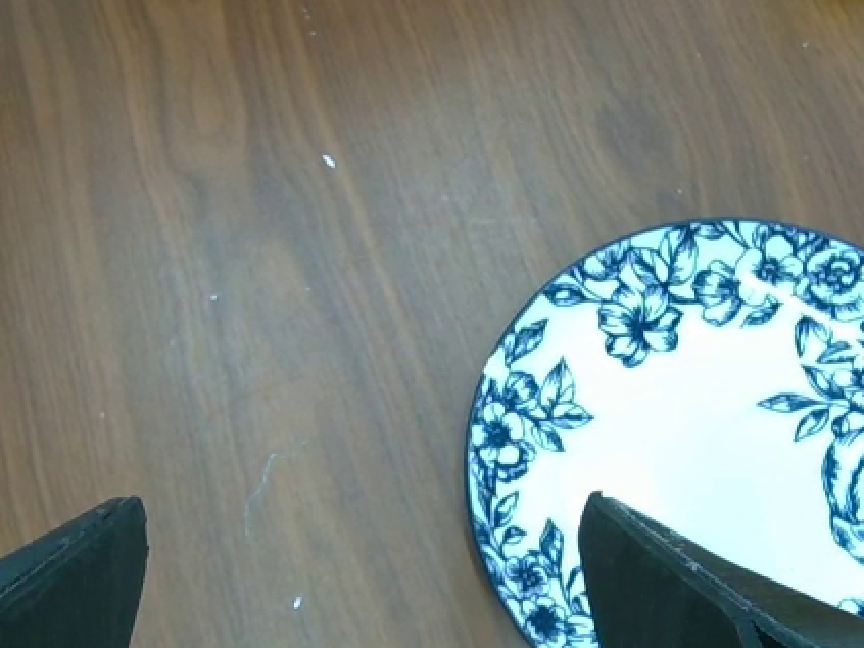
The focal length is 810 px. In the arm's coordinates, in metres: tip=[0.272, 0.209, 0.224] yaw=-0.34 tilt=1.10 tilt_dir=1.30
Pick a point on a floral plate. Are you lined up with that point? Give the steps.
Floral plate: at (748, 379)
Going straight down, the gripper lands at: (424, 560)
Offset right in the image ≈ 0.138 m
Offset up in the image ≈ 0.074 m
Image right, in the arm's axes = (cos(yaw), sin(yaw)) = (cos(-0.34), sin(-0.34)) = (0.943, -0.333)
Image up, in the arm's axes = (-sin(yaw), cos(yaw)) = (0.333, 0.943)
Move = offset right * image right + offset up * image up = 0.138 * (0.943, -0.333) + 0.074 * (0.333, 0.943) = (0.155, 0.024) m
Goal = tip + move = (0.272, 0.209) + (0.155, 0.024) = (0.427, 0.233) m
Distance to move = sqrt(0.155^2 + 0.024^2) = 0.157 m
Lined up (within 0.02 m)? 0.157 >= 0.02, so no
